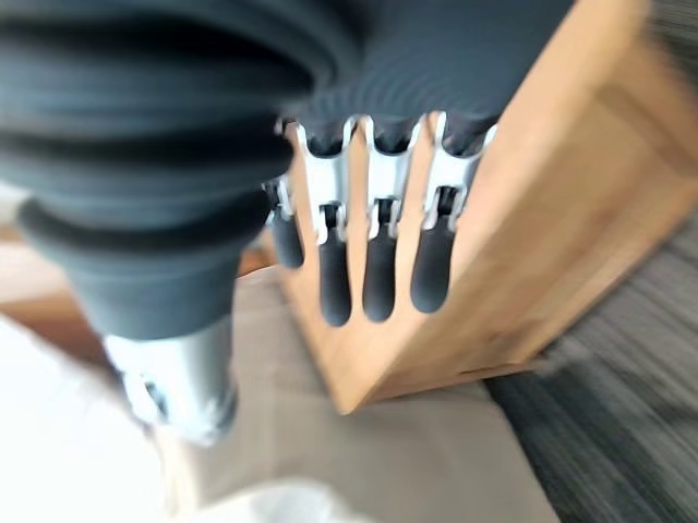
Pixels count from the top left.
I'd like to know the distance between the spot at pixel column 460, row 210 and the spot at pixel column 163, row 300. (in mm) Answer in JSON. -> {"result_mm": 100}
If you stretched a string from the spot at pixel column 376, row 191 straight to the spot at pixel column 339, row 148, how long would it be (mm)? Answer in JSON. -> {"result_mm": 20}
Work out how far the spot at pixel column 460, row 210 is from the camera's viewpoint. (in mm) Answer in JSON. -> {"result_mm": 123}
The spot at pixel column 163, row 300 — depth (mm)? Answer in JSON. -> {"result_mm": 73}
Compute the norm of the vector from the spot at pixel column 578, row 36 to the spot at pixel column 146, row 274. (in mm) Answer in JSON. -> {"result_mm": 240}
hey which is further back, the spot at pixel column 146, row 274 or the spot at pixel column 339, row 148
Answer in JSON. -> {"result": "spot at pixel column 339, row 148"}
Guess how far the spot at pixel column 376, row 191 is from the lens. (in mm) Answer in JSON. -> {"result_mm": 125}
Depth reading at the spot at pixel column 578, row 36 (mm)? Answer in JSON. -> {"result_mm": 182}
